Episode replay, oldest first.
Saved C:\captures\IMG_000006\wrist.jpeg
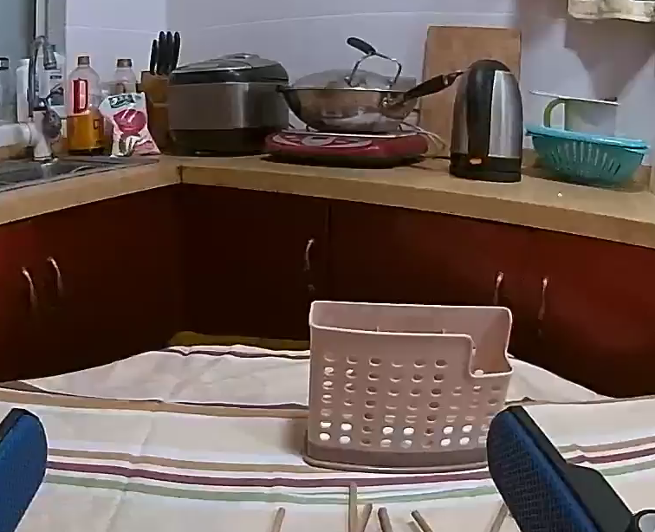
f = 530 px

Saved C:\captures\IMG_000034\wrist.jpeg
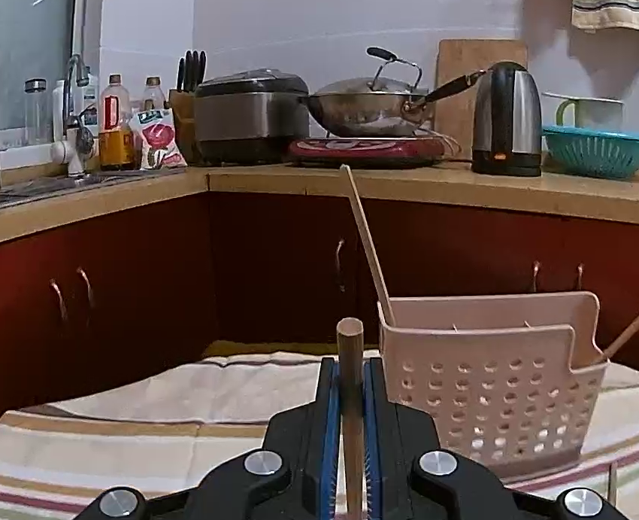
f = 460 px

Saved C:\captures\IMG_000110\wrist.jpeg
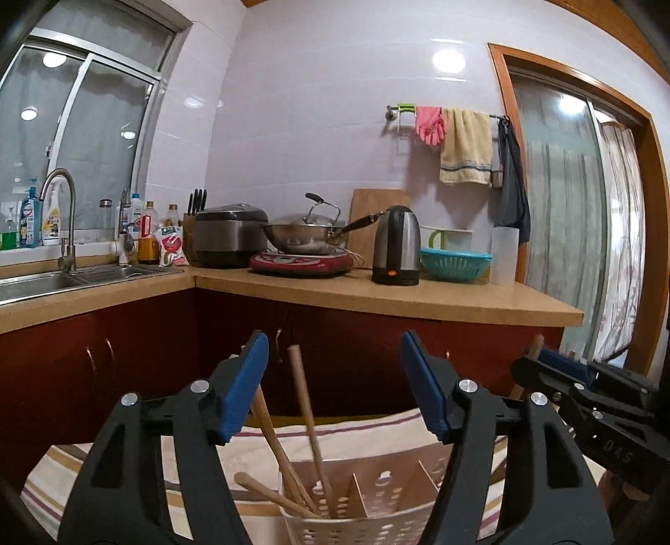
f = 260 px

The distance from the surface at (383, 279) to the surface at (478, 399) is 68.2 centimeters.
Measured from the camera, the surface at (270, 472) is 28.0 centimeters away.
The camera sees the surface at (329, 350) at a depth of 63.5 centimeters.
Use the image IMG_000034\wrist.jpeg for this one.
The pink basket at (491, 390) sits 30.8 centimeters from the camera.
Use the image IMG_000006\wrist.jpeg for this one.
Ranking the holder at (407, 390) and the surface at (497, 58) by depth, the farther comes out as the surface at (497, 58).
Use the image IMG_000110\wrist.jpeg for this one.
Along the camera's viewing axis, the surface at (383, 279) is 73.9 centimeters out.
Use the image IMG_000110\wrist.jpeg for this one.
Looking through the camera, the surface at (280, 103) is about 122.9 centimeters away.
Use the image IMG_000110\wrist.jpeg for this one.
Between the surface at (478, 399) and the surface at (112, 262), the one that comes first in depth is the surface at (478, 399).
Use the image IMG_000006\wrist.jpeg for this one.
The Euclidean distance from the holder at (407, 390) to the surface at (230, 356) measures 33.1 centimeters.
